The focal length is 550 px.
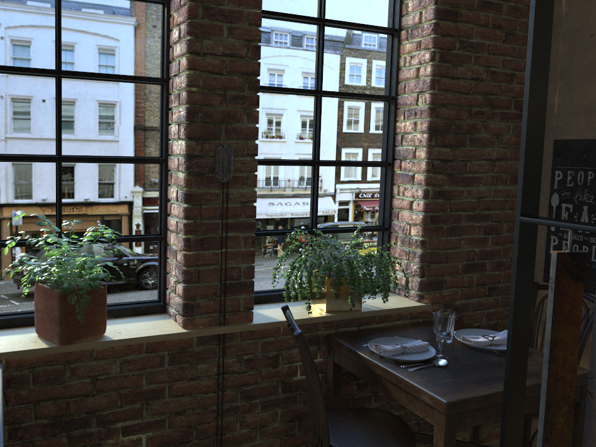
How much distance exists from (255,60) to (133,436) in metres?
1.59

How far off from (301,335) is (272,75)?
1.25 meters

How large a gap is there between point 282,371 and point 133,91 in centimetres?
138

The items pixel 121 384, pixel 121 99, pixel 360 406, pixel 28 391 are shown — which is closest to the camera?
pixel 28 391

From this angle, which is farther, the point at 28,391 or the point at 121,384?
the point at 121,384

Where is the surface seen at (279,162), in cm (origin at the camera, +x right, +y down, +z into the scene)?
(-9, -29, 263)

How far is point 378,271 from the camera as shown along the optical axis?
260 centimetres

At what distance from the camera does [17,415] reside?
6.41 ft

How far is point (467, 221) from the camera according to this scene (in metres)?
2.91

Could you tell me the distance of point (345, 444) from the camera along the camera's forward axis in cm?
216

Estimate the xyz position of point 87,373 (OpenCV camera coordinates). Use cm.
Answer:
(-80, 57, 206)

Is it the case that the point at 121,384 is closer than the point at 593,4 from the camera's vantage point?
Yes

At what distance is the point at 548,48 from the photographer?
43.1 inches

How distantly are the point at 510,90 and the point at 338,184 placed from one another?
1003 mm

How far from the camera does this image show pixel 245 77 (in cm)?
223

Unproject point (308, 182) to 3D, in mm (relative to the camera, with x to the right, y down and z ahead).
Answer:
(48, -202, 2763)

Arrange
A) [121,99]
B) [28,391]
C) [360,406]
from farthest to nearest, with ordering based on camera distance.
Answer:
[360,406] → [121,99] → [28,391]

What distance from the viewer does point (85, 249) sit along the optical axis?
2.27 metres

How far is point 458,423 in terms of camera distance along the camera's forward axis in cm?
198

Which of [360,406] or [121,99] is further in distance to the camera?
[360,406]

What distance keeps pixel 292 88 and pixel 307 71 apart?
0.14 m

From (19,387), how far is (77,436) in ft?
0.99

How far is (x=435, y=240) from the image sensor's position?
2821 mm
